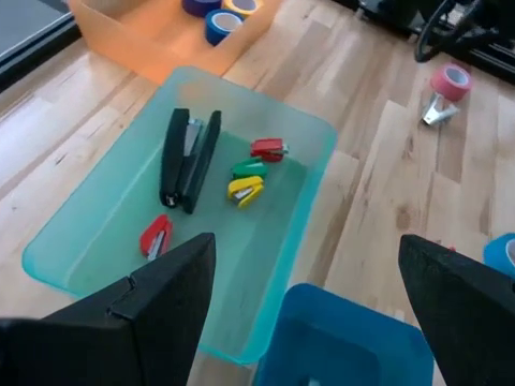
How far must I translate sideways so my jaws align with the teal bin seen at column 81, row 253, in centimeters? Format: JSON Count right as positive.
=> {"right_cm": -19.0}
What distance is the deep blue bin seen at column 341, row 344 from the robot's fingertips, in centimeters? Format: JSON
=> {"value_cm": 25.4}
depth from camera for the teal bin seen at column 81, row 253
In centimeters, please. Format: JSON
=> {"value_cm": 31.5}
